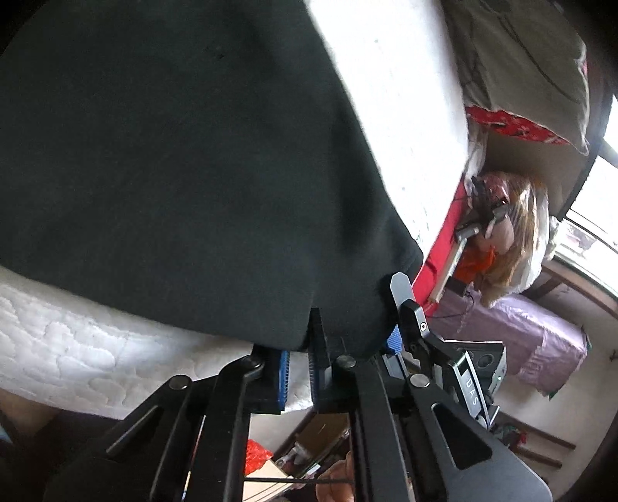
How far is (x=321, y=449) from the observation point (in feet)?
5.350

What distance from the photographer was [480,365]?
12.8cm

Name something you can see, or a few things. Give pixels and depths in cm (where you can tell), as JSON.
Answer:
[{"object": "white quilted mattress", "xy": [77, 348]}, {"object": "purple-covered bench", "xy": [522, 340]}, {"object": "pants", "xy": [185, 162], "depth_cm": 7.4}]

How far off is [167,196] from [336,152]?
0.088 m

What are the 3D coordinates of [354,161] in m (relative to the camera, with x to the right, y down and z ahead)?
(0.032, -0.053, 0.128)

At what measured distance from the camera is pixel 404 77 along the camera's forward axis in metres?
0.142

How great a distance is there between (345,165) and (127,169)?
0.108 meters

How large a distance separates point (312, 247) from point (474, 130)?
0.693 metres

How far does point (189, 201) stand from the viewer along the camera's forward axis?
0.080m

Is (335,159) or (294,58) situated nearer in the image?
(294,58)

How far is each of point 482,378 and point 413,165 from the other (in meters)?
0.198

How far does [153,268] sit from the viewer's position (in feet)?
0.247

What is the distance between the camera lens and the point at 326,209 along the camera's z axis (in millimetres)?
130

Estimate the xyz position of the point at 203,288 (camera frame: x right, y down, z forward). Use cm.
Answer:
(-3.9, 1.5, 8.9)

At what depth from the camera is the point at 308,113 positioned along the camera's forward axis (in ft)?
0.329

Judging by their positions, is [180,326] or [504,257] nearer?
[180,326]

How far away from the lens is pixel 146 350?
8.9 cm

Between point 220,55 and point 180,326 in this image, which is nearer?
point 220,55
